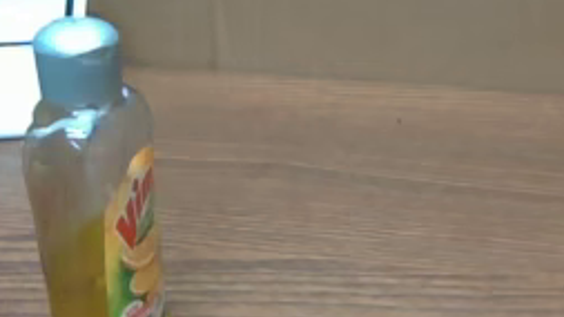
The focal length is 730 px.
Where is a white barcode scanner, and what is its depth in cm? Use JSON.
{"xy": [16, 3], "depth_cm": 54.6}
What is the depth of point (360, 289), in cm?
38.8
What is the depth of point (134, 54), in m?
0.656
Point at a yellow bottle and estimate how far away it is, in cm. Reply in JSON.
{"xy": [90, 179], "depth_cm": 27.5}
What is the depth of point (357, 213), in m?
0.455
